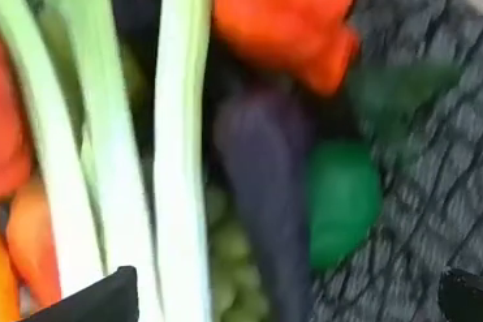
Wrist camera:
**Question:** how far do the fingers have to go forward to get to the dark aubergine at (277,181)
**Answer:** 83 mm

